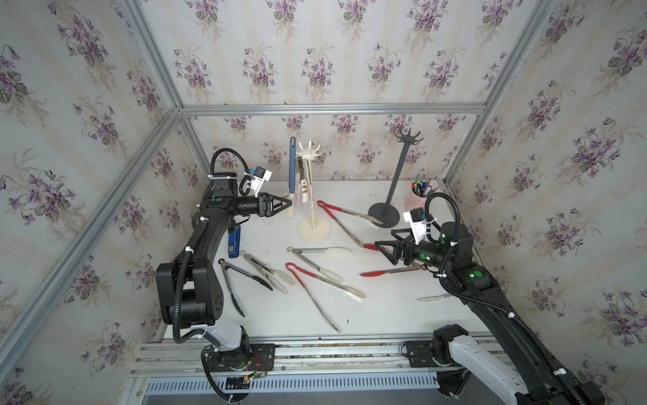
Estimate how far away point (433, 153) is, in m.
1.17
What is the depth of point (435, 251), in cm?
62.2
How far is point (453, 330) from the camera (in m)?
0.68
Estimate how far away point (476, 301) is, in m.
0.51
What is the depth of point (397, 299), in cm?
87.0
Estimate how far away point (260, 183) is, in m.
0.74
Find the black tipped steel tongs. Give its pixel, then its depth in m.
(226, 264), 0.927 m
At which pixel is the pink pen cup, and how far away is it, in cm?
(420, 188), 104.6 cm
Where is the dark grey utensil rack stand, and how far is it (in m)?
(384, 215), 1.085 m
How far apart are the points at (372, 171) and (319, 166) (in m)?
0.27
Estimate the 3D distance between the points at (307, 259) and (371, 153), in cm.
58.4
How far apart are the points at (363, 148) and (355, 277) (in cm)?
58.8
